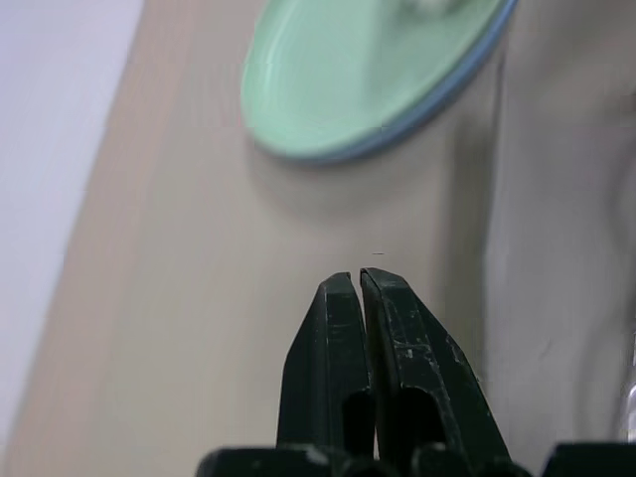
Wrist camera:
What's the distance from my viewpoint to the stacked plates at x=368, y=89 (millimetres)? 223 mm
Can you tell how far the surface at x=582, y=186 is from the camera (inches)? 5.6 in
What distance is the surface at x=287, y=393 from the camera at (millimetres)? 63 mm
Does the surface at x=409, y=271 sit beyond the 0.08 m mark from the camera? Yes
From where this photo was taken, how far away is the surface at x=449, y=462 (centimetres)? 5.2 cm
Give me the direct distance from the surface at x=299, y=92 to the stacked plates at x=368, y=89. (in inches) 2.3 in
